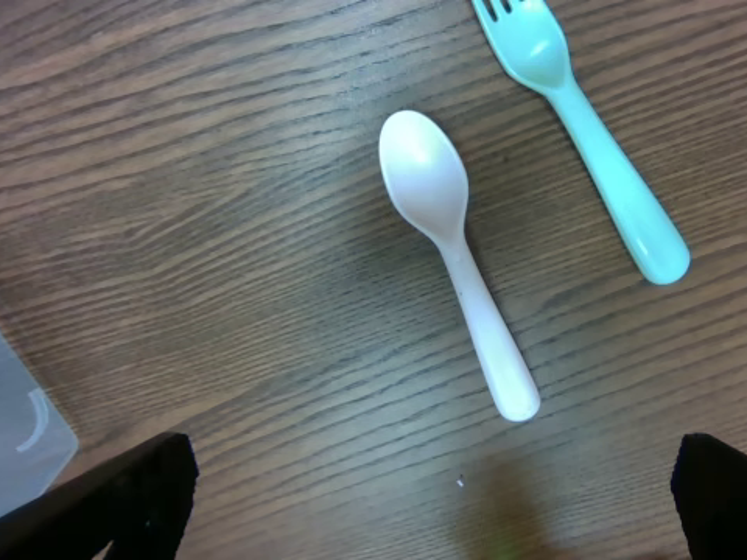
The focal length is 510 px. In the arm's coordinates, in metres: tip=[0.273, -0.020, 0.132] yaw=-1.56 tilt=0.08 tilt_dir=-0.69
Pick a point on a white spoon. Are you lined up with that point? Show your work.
White spoon: pixel (425, 179)
Where the gripper would land: (411, 243)
Gap right in the image ≈ 0.005 m
Gap up in the image ≈ 0.031 m
Image right, in the arm's axes = (cos(yaw), sin(yaw)) = (cos(-1.56), sin(-1.56)) = (0.011, -1.000)
Image up, in the arm's axes = (-sin(yaw), cos(yaw)) = (1.000, 0.011)
Move = gap right × image right + gap up × image up = 0.005 × (0.011, -1.000) + 0.031 × (1.000, 0.011) = (0.031, -0.005) m
Target = tip + move = (0.273, -0.020) + (0.031, -0.005) = (0.304, -0.025) m
Distance to move = √(0.031² + (-0.005)²) = 0.031 m
Lined up (within 0.02 m)? 0.031 ≥ 0.02, so no
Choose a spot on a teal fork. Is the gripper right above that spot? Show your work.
Teal fork: pixel (522, 30)
Where the gripper would land: (411, 243)
Gap right in the image ≈ 0.042 m
Gap up in the image ≈ 0.087 m
Image right, in the arm's axes = (cos(yaw), sin(yaw)) = (cos(-1.56), sin(-1.56)) = (0.011, -1.000)
Image up, in the arm's axes = (-sin(yaw), cos(yaw)) = (1.000, 0.011)
Move = gap right × image right + gap up × image up = 0.042 × (0.011, -1.000) + 0.087 × (1.000, 0.011) = (0.087, -0.041) m
Target = tip + move = (0.273, -0.020) + (0.087, -0.041) = (0.360, -0.061) m
Distance to move = √(0.087² + (-0.041)²) = 0.096 m
Lined up (within 0.02 m)? 0.096 ≥ 0.02, so no
